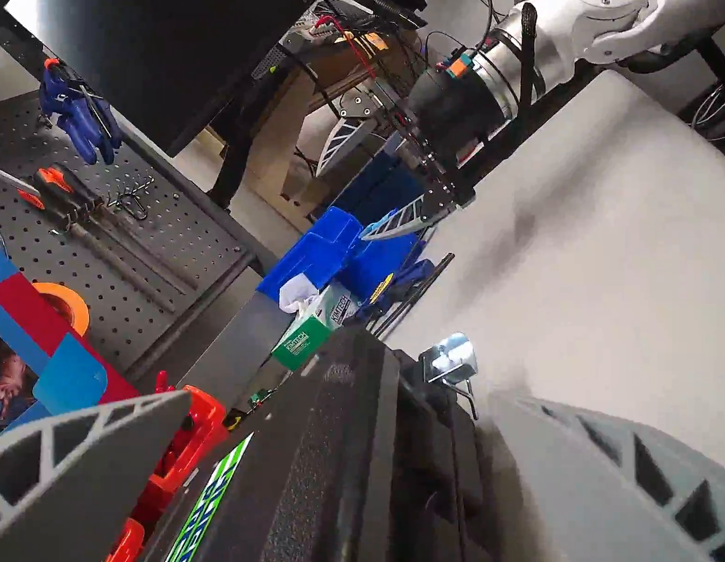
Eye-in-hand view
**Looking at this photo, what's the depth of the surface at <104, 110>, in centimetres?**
~67.2cm.

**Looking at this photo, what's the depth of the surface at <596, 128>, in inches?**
~19.6in.

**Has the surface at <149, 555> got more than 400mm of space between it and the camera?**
No.

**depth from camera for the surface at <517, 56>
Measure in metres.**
~0.356m.

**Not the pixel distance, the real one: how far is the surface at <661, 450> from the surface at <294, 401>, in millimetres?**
~193mm.

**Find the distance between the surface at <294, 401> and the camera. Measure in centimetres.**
~24.0cm.

